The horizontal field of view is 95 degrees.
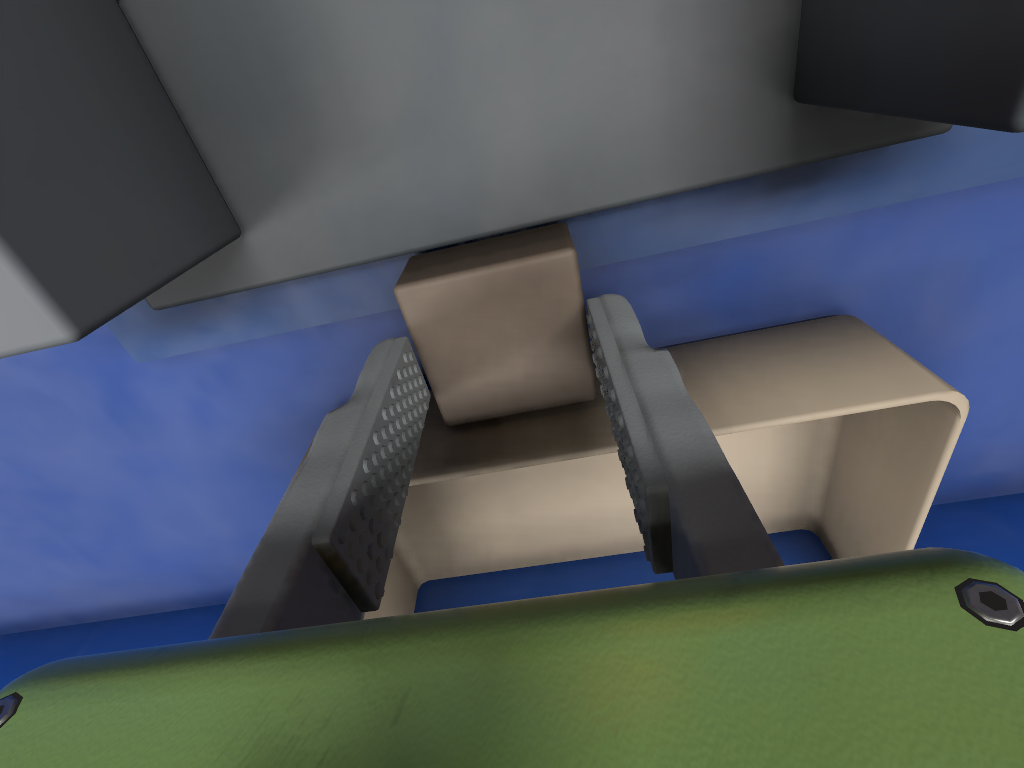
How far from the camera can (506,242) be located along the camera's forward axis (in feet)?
0.445

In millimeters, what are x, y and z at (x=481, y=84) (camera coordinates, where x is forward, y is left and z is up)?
(108, 7, 69)

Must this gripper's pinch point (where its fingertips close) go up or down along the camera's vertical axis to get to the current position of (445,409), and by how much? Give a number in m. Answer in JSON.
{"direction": "down", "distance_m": 0.023}

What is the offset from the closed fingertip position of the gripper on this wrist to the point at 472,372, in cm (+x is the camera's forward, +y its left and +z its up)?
(-0.5, 0.9, -1.2)

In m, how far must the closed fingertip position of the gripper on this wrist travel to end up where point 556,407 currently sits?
0.028

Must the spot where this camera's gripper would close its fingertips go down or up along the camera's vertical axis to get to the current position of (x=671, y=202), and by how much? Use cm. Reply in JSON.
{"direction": "up", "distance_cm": 3.7}

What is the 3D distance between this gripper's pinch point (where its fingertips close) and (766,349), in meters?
0.085

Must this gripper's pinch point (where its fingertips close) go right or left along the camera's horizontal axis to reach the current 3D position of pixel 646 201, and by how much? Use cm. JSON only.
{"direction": "right", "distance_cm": 4.1}

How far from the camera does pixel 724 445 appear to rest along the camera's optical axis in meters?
0.193

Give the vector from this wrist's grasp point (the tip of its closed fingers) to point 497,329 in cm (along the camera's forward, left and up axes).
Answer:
(-1.3, 0.2, 0.0)

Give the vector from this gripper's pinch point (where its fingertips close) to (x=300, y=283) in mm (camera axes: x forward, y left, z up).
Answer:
(5, 65, 17)

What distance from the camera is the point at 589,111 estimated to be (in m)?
0.112

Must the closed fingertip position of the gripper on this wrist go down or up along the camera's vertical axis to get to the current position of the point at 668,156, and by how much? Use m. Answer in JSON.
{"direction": "up", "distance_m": 0.041}

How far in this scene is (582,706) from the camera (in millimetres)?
38

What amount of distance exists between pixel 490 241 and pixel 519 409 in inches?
2.03

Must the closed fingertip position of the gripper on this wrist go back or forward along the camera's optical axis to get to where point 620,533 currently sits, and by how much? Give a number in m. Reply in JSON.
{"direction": "forward", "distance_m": 0.079}

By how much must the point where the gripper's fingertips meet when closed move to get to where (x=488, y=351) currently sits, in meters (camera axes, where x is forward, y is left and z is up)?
(-0.009, 0.004, -0.006)

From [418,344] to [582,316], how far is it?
0.155ft

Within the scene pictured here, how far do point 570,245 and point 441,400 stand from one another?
6.0 centimetres

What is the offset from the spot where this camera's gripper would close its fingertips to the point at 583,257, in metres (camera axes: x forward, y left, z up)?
(0.000, -0.025, 0.024)
